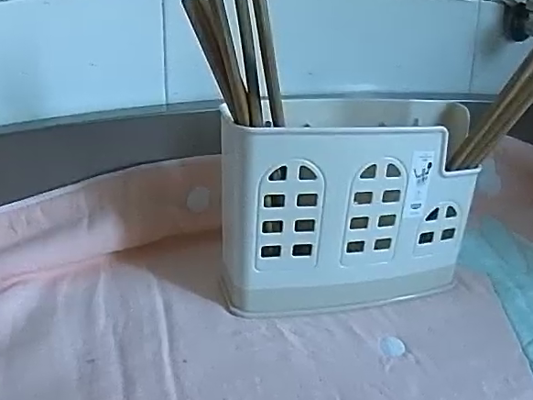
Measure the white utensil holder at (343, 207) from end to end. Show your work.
Actual size ≈ 15.7 cm
Endpoints: (347, 97), (353, 306)
Size in the image = √((353 − 347)² + (306 − 97)²) = 209 px
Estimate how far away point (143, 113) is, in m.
0.46
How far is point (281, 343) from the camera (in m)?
0.38
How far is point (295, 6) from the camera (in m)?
0.46
